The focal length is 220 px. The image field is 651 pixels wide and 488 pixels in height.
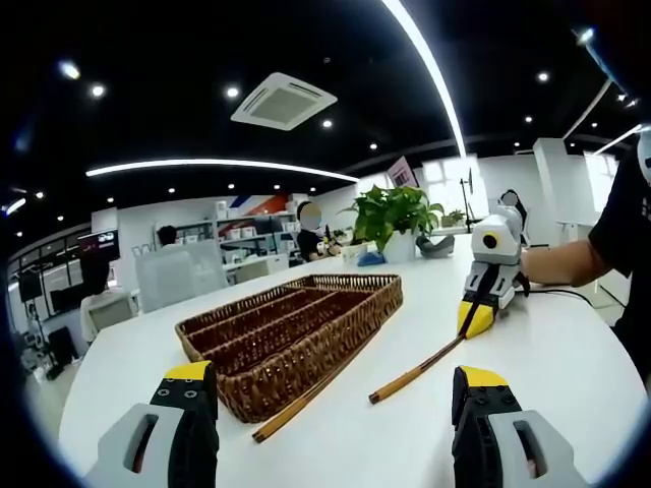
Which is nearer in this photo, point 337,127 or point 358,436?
point 358,436

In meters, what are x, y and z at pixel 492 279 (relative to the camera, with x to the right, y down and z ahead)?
(0.222, 0.022, 0.246)

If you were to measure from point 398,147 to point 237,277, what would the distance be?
387.9 cm

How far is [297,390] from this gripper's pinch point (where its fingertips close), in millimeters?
97

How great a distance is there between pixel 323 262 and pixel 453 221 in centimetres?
306.0

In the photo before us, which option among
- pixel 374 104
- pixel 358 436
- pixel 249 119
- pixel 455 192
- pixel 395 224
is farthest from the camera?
pixel 455 192

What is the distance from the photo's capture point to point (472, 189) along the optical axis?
2.319 m

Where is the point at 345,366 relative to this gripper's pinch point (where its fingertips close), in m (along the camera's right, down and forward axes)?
(0.012, 0.066, 0.098)

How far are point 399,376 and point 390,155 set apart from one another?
4650mm

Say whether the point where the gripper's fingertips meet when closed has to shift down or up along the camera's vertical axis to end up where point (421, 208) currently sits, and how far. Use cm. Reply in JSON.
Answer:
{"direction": "up", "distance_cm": 24.6}

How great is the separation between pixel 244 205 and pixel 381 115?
11.475ft

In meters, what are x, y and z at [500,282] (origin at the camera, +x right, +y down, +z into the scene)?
(0.226, 0.026, 0.231)

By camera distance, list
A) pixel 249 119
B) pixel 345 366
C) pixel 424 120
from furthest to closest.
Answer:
pixel 424 120, pixel 249 119, pixel 345 366

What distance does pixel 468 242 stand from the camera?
1058 millimetres

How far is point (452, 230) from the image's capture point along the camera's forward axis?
9.783 feet

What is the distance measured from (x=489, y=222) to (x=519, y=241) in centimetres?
5.5

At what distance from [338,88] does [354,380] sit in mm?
2812

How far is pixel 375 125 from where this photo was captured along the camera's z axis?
2.940 metres

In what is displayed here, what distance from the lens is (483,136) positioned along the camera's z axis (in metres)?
2.905

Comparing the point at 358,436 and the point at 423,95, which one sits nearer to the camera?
the point at 358,436

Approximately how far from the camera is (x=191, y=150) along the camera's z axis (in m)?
2.351

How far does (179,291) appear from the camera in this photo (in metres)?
0.795

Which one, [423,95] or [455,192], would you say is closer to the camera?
[423,95]

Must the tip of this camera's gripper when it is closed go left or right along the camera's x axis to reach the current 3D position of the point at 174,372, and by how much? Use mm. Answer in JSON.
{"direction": "left", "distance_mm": 78}

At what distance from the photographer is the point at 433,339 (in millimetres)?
240

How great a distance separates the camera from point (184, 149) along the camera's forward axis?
2.233 meters

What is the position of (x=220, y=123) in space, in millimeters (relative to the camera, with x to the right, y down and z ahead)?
(-1500, -1802, 2026)
